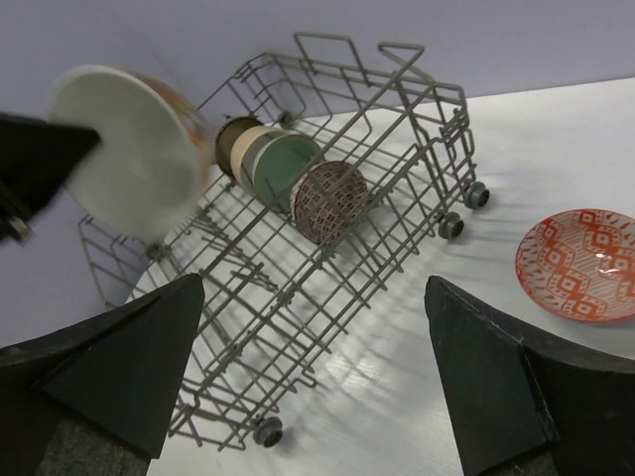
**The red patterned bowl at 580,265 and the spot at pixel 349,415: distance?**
Around 29.3 cm.

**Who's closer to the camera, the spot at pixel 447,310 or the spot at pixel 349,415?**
The spot at pixel 447,310.

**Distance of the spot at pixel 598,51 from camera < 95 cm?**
Yes.

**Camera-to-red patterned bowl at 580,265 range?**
Around 39.4 cm.

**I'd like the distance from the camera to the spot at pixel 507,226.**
Around 46.7 cm.

